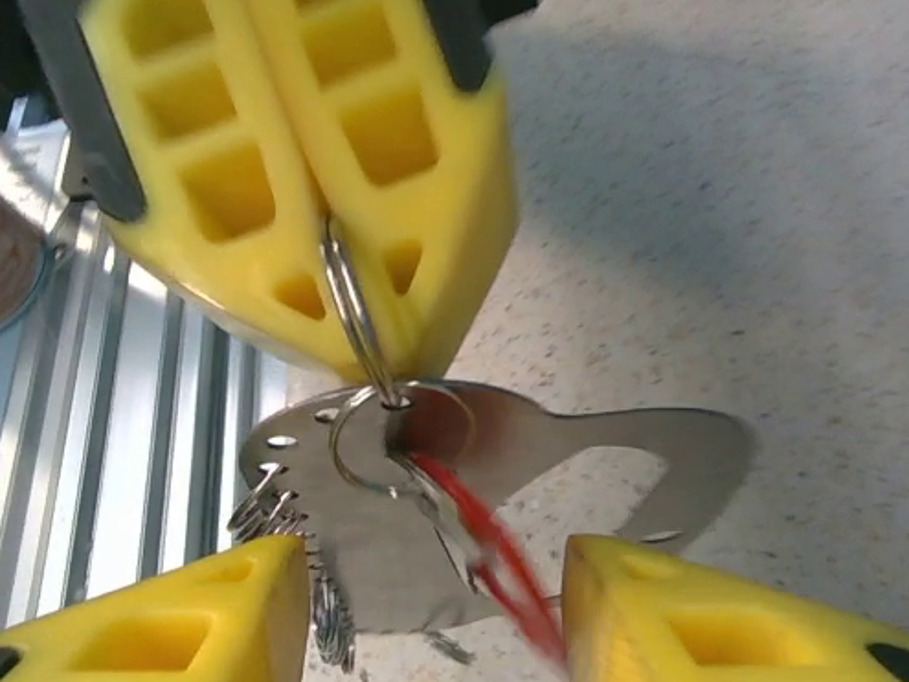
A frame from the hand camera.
**Question:** how do i move the hand so it points straight at the red key at pixel 482,541, left/right and up/down
Report lengths in centimetres.
**Answer:** 0.6 cm right; 0.2 cm up

